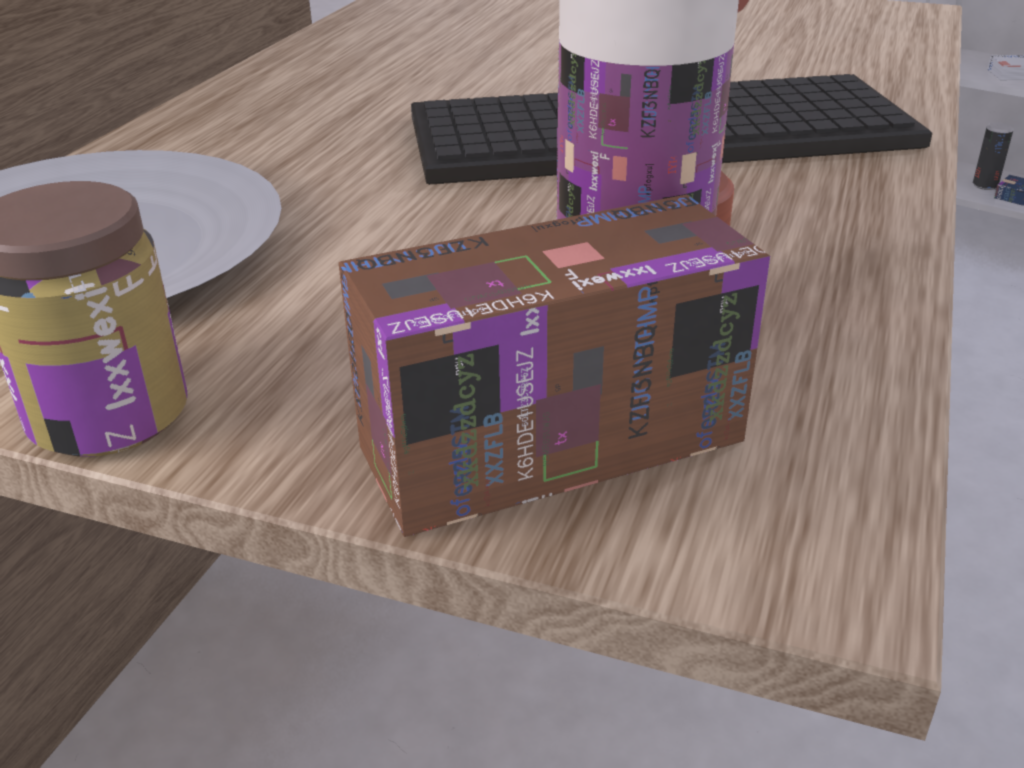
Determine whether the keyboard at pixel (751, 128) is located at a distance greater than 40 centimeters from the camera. Yes.
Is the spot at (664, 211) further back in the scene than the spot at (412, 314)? Yes.
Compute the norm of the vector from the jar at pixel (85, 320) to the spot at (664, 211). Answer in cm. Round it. I'd say 24 centimeters.
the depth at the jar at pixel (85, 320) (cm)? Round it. About 42 centimeters.
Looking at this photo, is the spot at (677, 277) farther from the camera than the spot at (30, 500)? No.
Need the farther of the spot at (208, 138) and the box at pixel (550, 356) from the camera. The spot at (208, 138), I'd say.
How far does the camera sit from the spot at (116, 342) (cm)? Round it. The depth is 43 centimeters.
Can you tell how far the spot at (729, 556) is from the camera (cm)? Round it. I'd estimate 40 centimeters.
